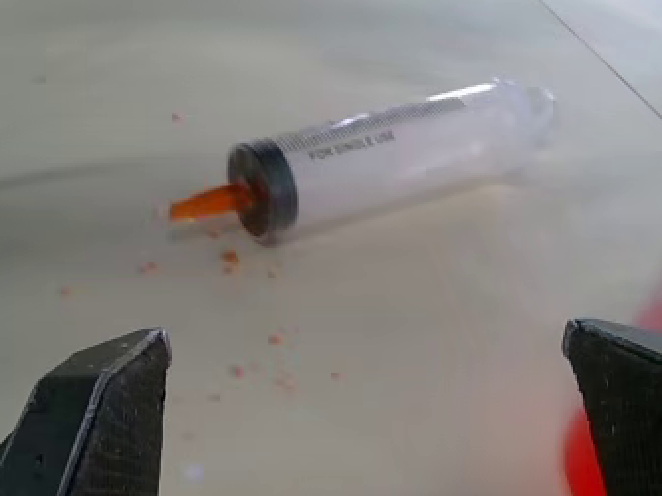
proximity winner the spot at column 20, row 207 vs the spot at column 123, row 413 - The spot at column 123, row 413
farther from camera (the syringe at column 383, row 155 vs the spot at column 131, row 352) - The syringe at column 383, row 155
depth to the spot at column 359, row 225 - 0.326 m
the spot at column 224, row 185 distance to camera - 0.304 m
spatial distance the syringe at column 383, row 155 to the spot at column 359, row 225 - 0.029 m
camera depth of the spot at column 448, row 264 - 0.314 m
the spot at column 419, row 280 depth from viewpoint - 0.304 m
